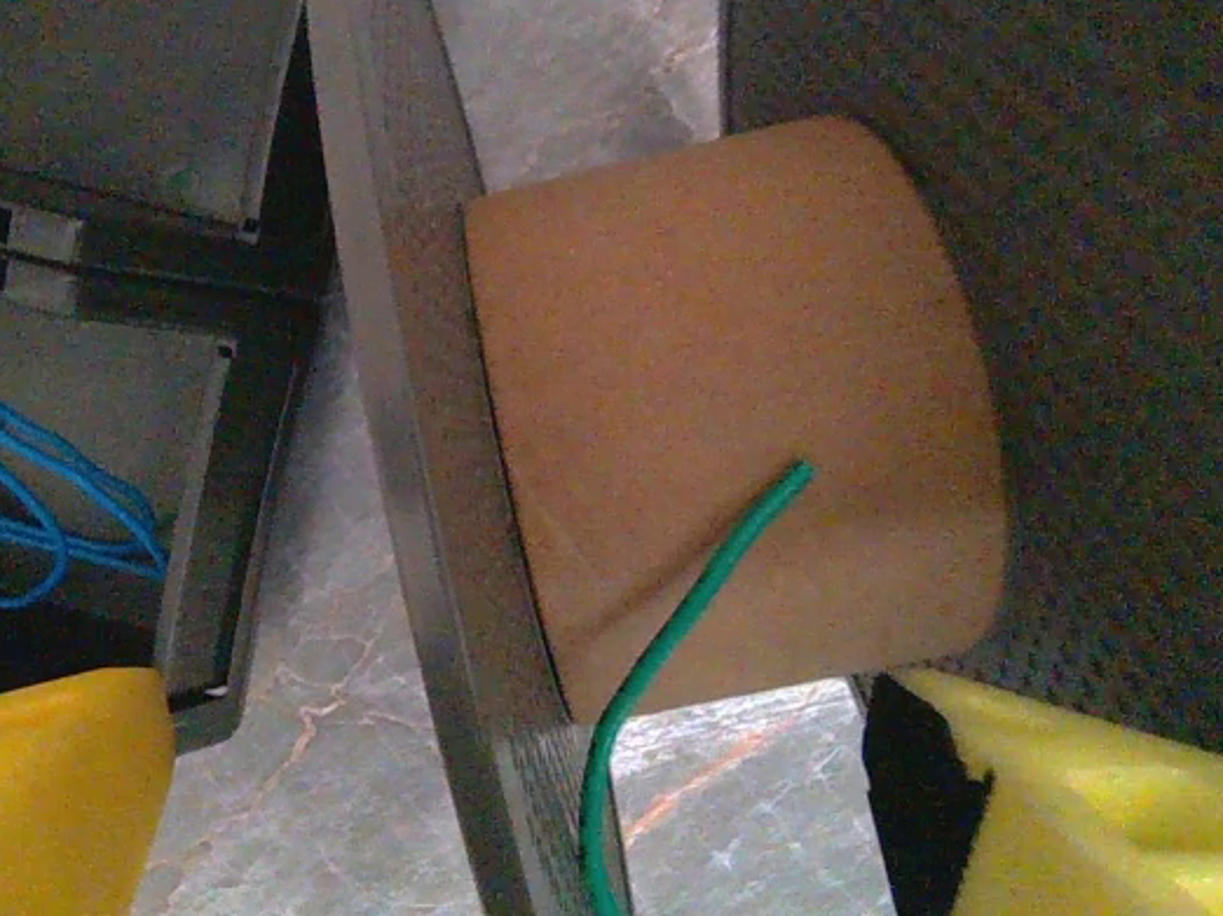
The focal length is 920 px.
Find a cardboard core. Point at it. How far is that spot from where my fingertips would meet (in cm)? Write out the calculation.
Where the fingertips would meet: at (504, 720), depth ~ 9.4 cm
Cardboard core: at (715, 312), depth ~ 11.1 cm
Forward = object depth - fingertip depth = 11.1 - 9.4 = 1.7 cm
Right of the fingertips ~ 2.6 cm
Down from the fingertips ~ -4.3 cm
Distance = sqrt(forward**2 + right**2 + down**2) = sqrt(1.7**2 + 2.6**2 + (-4.3)**2) = 5.3 cm
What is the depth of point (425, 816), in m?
0.279
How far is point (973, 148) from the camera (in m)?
0.098
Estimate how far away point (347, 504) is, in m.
0.266
